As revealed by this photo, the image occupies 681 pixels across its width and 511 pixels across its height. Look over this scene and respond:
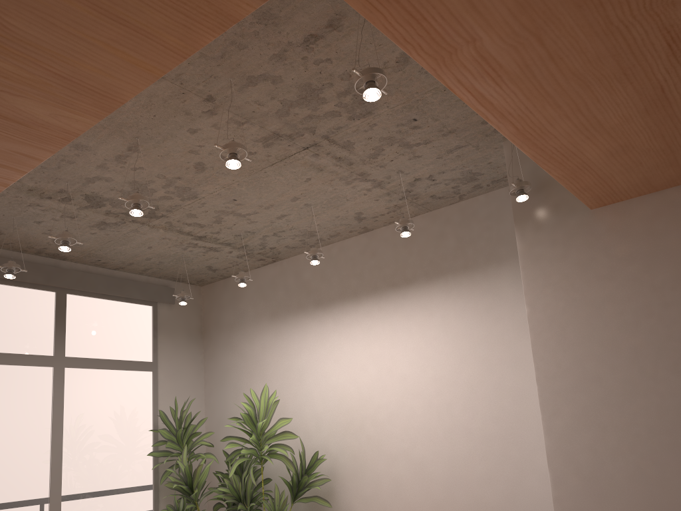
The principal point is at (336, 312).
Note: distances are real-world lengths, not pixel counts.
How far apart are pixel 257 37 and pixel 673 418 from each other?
275cm

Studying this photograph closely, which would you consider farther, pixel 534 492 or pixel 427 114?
pixel 534 492

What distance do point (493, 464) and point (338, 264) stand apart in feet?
7.40

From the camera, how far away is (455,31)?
1.78m

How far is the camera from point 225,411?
623cm

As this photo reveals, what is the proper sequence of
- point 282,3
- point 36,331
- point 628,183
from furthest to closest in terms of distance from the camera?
point 36,331
point 628,183
point 282,3

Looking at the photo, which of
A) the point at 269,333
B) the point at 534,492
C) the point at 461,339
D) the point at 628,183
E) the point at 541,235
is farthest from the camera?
the point at 269,333

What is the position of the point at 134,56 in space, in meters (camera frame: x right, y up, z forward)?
(-0.52, 0.66, 1.52)

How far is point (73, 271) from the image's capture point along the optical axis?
18.0 ft

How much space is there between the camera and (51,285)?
17.5 ft

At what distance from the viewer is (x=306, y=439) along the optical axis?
5472mm

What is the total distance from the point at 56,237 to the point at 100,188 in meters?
0.49

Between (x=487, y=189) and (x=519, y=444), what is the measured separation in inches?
75.7

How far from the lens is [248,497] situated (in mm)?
4872

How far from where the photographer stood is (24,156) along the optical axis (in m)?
1.99

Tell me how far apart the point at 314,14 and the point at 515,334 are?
270cm

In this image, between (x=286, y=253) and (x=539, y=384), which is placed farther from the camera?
(x=286, y=253)

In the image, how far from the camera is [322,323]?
5.51m

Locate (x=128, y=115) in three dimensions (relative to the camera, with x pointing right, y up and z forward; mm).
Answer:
(-1126, 1070, 3187)

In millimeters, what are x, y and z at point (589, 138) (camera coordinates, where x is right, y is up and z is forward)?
(1086, 745, 2516)

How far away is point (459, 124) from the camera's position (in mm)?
3527

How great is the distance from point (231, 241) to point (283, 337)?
3.66 feet

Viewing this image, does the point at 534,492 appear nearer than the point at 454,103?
No
